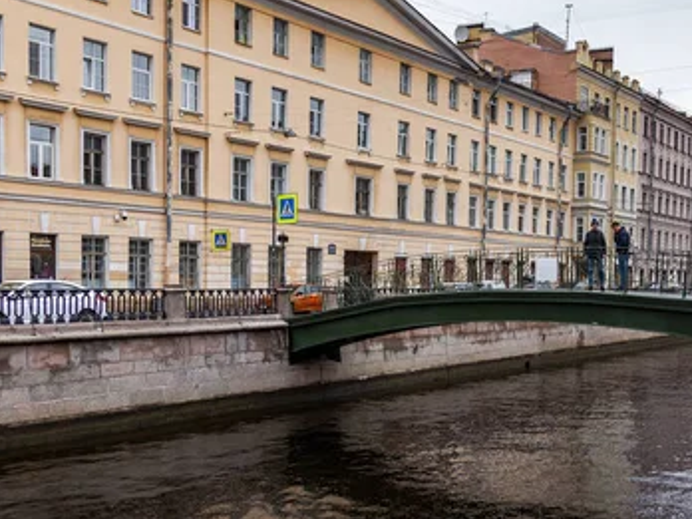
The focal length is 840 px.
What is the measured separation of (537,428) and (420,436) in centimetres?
256

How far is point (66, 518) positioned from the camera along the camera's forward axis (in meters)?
10.8

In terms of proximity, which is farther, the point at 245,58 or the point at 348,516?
the point at 245,58

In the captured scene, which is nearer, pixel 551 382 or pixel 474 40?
pixel 551 382

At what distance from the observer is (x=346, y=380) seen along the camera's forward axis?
21.8 meters

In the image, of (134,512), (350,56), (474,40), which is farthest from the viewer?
(474,40)

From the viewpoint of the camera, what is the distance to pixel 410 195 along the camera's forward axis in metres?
36.5

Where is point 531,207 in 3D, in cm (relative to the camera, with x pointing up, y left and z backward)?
(279, -1009, -4549)

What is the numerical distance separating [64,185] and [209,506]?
1483cm

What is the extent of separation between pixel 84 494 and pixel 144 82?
55.8 feet

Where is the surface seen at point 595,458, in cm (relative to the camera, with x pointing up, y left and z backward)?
(-346, -435, -1436)

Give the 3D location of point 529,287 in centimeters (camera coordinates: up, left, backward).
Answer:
(-59, -389, -1766)

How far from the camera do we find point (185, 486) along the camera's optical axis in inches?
487

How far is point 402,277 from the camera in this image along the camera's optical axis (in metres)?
21.5

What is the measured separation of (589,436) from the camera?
1633 centimetres

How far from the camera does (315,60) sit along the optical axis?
31.8 m

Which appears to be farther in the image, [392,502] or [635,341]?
[635,341]

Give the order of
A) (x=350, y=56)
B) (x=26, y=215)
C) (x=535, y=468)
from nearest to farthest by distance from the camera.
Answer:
(x=535, y=468) < (x=26, y=215) < (x=350, y=56)

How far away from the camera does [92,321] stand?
16.6m

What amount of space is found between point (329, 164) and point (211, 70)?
20.7 feet

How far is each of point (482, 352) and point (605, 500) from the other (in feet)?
50.8

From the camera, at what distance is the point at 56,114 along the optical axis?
23.8 metres

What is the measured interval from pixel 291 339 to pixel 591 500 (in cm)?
1002
